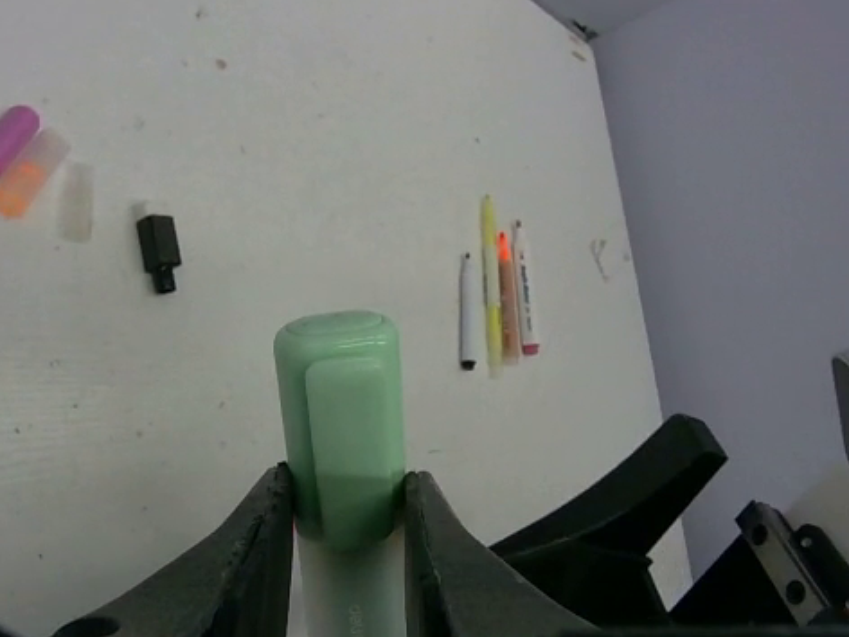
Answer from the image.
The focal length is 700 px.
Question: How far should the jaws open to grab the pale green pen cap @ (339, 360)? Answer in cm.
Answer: 2.2 cm

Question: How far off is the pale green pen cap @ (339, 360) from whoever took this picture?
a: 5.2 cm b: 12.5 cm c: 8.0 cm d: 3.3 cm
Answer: b

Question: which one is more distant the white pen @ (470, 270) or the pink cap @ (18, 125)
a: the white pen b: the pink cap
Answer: a

